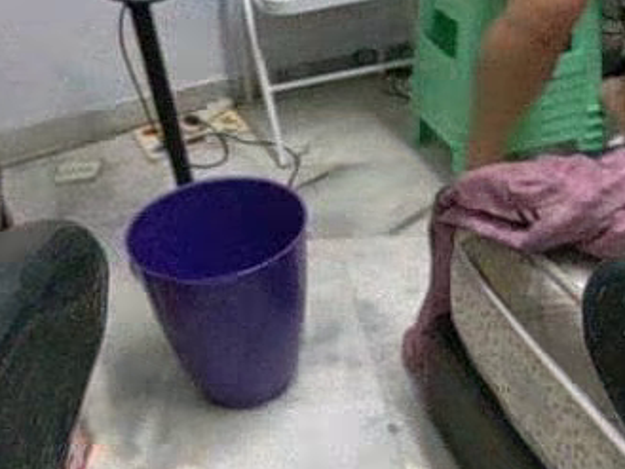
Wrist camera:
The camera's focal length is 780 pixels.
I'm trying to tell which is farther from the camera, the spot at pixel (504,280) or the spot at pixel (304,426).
the spot at pixel (304,426)
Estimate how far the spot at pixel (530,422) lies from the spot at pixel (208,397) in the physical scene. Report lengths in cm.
53.2 cm
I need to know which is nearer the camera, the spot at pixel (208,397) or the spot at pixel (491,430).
the spot at pixel (491,430)
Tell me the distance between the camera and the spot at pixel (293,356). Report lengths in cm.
114.8 cm
